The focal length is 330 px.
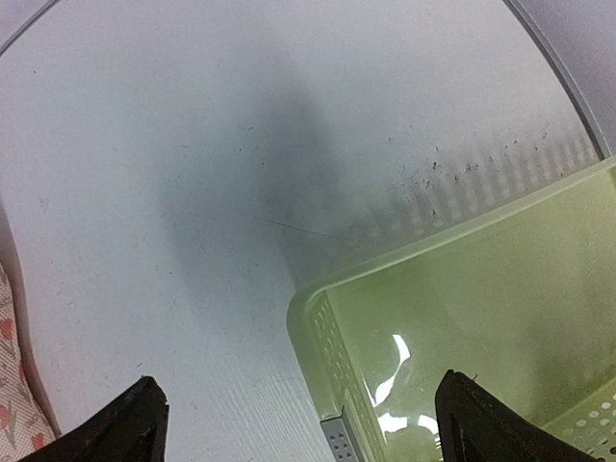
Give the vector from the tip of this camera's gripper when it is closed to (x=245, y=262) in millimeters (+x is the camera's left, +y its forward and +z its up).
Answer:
(39, 135, 30)

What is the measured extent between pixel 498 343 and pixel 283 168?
0.665 ft

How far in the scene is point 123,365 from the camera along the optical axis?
0.772ft

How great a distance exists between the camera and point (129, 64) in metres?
0.25

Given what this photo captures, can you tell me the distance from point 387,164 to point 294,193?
0.07m

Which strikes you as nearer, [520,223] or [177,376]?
[520,223]

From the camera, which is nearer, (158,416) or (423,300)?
(158,416)

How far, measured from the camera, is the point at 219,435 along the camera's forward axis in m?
0.22

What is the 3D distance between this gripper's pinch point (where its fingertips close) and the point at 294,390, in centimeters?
14.1

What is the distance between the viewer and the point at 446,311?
0.691 ft

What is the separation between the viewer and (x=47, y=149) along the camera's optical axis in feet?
0.84

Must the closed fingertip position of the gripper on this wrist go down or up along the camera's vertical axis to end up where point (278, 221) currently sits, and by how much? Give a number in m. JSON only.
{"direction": "up", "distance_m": 0.058}

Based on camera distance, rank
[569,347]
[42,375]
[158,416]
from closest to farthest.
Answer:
[158,416]
[569,347]
[42,375]

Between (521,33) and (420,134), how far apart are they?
15.4 cm

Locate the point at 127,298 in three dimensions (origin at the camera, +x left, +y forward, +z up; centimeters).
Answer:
(14.0, 23.7, -5.4)

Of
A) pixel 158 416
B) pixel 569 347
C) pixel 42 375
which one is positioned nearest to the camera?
pixel 158 416

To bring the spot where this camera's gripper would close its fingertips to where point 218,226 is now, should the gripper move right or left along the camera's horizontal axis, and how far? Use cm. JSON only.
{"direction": "left", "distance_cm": 6.0}

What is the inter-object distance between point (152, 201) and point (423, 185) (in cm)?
20.1

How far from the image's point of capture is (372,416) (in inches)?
8.39

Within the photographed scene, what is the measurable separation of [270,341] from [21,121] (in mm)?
358

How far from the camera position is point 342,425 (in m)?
0.14

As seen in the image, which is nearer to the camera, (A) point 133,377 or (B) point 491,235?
(B) point 491,235

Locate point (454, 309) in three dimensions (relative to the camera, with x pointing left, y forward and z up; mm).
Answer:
(-107, 210, -54)

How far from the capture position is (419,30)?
0.22 meters

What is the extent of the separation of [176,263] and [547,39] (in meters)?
0.37

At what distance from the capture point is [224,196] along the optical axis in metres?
0.23

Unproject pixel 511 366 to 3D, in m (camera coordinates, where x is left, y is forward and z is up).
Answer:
(-0.159, 0.202, -0.102)
